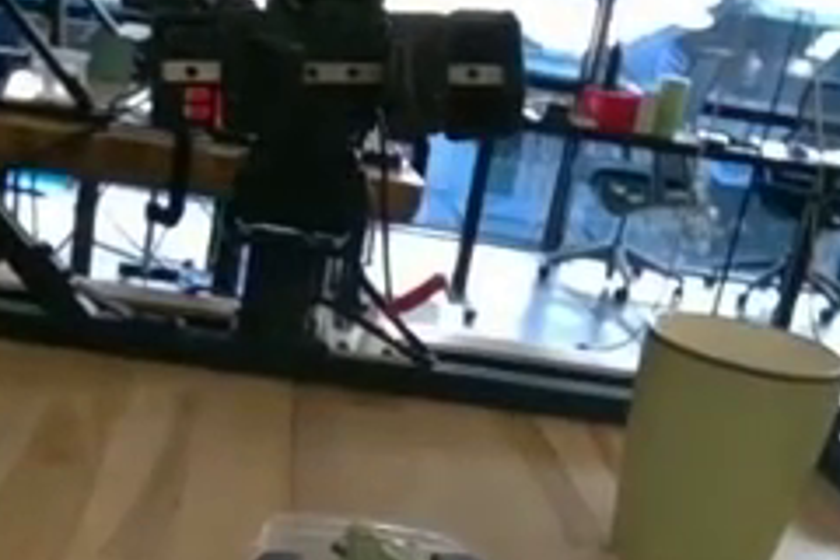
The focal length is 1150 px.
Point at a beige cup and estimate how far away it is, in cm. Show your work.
Location: (733, 453)
Edges: (626, 437), (806, 482)
Size in the image = √((806 - 626)² + (482 - 437)²) = 186 px
Physical size ≈ 8.3 cm
Depth = focal length × physical size / size in the image = 1150 × 8.3 / 186 = 51.3 cm
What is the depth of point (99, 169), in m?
1.733
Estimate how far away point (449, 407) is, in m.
0.761
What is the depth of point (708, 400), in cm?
51.6
